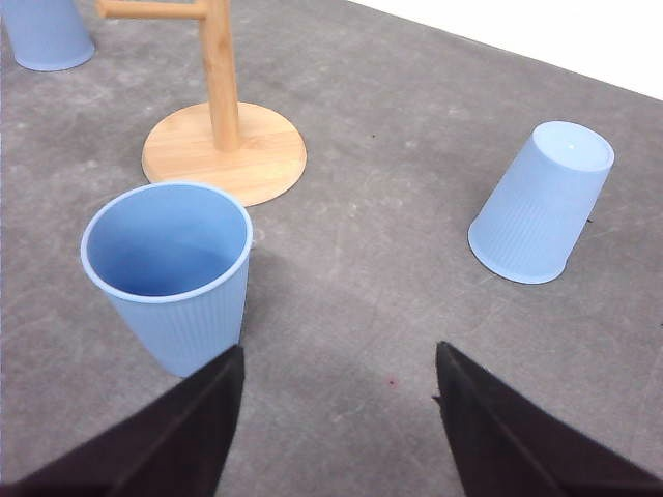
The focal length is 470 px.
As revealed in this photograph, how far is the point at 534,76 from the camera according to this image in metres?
0.608

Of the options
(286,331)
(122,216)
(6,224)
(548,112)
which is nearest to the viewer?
(122,216)

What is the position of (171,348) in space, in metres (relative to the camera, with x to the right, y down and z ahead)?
(-0.095, 0.057, 0.264)

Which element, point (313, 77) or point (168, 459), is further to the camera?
point (313, 77)

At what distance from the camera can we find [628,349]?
34.9 centimetres

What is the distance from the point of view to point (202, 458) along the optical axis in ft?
0.309

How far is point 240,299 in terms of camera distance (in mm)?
270

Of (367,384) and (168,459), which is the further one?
(367,384)

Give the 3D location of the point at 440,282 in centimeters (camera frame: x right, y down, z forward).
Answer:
(8.0, 2.8, 37.5)

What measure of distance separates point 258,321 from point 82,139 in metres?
0.268

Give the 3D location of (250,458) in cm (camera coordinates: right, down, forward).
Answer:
(-5.3, 12.4, 27.6)

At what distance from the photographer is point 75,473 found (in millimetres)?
69

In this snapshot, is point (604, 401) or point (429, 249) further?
point (429, 249)

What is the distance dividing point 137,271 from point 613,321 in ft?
1.137

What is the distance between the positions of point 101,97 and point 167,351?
34.8 centimetres

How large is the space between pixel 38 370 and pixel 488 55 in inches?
24.25

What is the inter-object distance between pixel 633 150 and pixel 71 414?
0.577m

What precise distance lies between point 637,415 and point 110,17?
423 millimetres

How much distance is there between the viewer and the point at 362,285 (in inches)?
14.39

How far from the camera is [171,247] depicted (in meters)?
0.295

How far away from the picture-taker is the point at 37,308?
1.072 feet

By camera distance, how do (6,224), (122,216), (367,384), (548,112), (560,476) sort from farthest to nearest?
1. (548,112)
2. (6,224)
3. (367,384)
4. (122,216)
5. (560,476)

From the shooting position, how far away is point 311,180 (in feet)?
1.446
